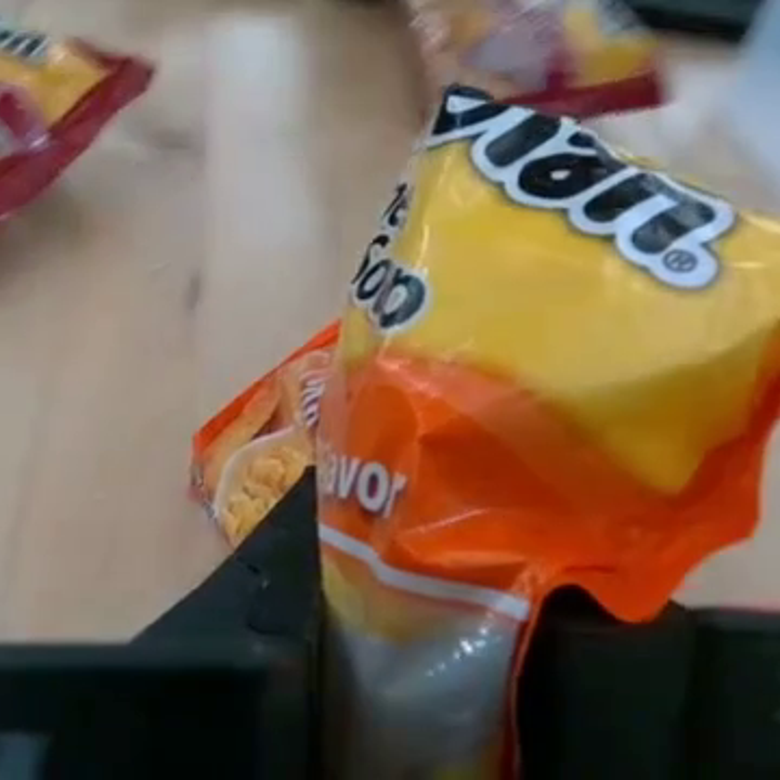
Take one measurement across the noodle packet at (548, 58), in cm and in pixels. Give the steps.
Actual span: about 11.1 cm
Edge pixels: (423, 58), (657, 58)
Span in pixels = 657 - 423 = 234 px
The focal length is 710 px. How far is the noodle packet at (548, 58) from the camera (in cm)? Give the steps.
Distance from the camera = focal length * actual span / span in pixels = 710 * 11.1 / 234 = 33.7 cm
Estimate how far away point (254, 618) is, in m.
0.063
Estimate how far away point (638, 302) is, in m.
0.066
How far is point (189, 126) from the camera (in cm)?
30.8
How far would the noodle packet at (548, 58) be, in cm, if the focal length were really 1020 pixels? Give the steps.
Distance from the camera = focal length * actual span / span in pixels = 1020 * 11.1 / 234 = 48.4 cm
